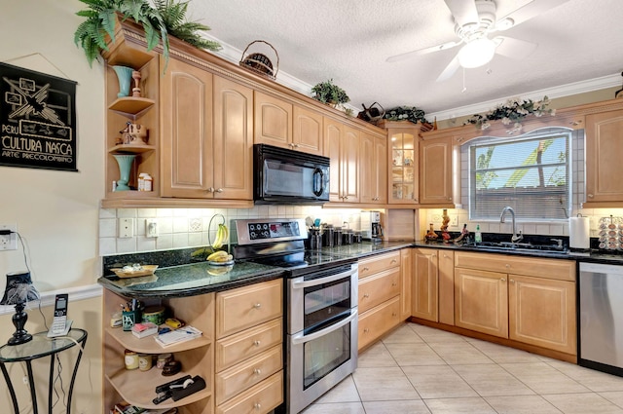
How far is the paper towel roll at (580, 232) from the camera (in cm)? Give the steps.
Endpoints: (579, 215), (579, 249)
Actual size ≈ 32.3 cm
Size in pixels = 249 - 215 = 34 px
Focal length ≈ 300 px
Distance = focal length · actual size / size in pixels = 300 · 32.3 / 34 = 285.0 cm
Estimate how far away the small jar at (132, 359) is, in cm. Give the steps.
Endpoints: (129, 350), (129, 370)
Actual size ≈ 11.7 cm
Size in pixels = 370 - 350 = 20 px
Distance = focal length · actual size / size in pixels = 300 · 11.7 / 20 = 175.5 cm
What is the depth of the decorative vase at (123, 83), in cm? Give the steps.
Endpoints: (122, 66), (128, 96)
Actual size ≈ 18.2 cm
Size in pixels = √((128 - 122)² + (96 - 66)²) = 31 px
Distance = focal length · actual size / size in pixels = 300 · 18.2 / 31 = 176.1 cm
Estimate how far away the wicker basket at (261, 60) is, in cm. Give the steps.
Endpoints: (241, 52), (279, 69)
Actual size ≈ 30.4 cm
Size in pixels = √((279 - 241)² + (69 - 52)²) = 42 px
Distance = focal length · actual size / size in pixels = 300 · 30.4 / 42 = 217.1 cm
